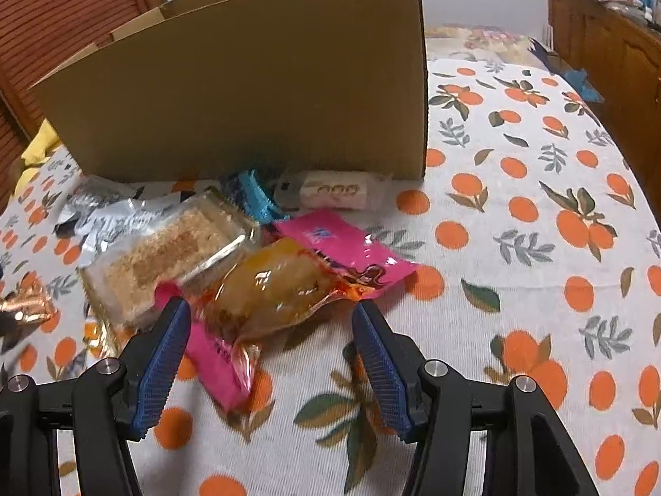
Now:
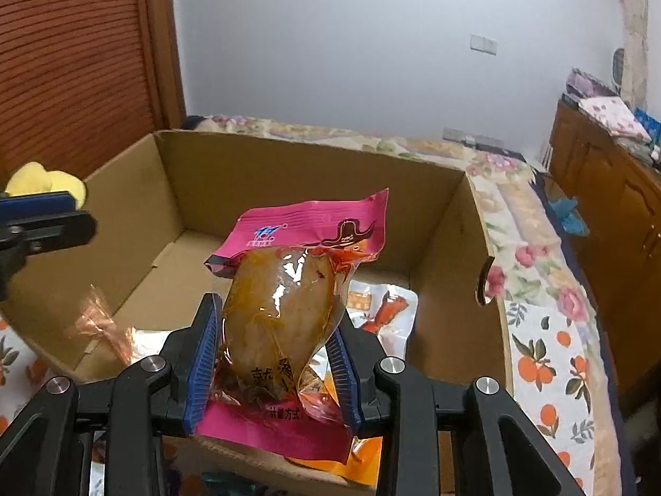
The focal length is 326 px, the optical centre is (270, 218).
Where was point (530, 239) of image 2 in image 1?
[535, 89]
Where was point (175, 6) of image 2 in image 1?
out of view
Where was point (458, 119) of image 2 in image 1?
[454, 14]
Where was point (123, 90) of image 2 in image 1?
hidden
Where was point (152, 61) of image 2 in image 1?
hidden
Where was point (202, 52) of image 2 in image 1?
hidden
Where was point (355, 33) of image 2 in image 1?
out of view
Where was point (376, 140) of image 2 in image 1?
hidden
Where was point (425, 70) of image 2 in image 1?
out of view
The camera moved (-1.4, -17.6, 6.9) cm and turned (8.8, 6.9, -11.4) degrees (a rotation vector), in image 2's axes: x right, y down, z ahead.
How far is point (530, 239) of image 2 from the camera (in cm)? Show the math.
Match in image 1: (535, 89)
Lens distortion: too large to triangulate
Estimated depth ≈ 72.8 cm
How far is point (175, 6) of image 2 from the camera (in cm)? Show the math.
Match in image 1: out of view, so can't triangulate
Estimated depth ≈ 182.2 cm
